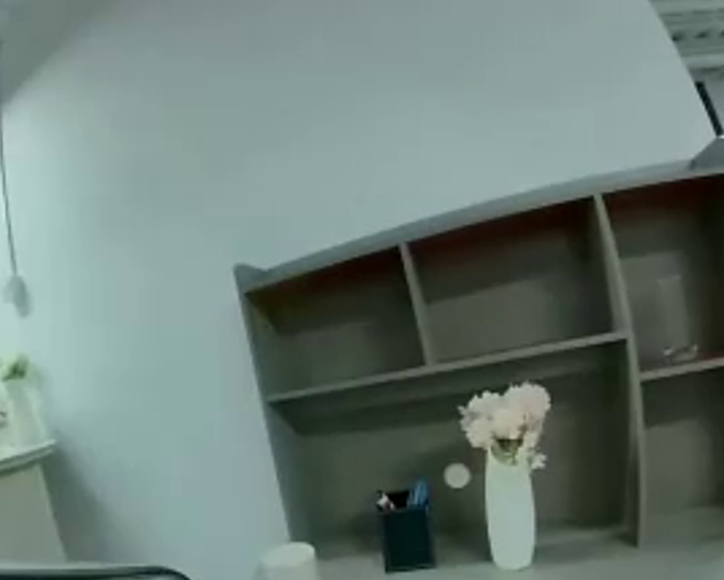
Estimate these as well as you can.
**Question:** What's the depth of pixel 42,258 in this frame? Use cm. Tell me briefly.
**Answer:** That's 112.0 centimeters.

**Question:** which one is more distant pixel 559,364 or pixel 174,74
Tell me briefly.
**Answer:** Pixel 174,74 lies farther out.

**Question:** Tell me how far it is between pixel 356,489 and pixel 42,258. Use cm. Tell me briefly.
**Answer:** 123.1 centimeters or so.

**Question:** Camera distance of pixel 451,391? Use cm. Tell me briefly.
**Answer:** Depth: 75.7 centimeters.

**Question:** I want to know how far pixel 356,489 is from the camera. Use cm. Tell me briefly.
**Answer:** Close to 78.5 centimeters.

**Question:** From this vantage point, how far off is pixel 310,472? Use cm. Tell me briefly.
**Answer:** I'd estimate 79.8 centimeters.

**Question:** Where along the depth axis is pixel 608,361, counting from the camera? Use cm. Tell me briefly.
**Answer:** Estimated at 68.0 centimeters.

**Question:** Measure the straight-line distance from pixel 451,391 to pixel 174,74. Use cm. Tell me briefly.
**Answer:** Approximately 104.0 centimeters.

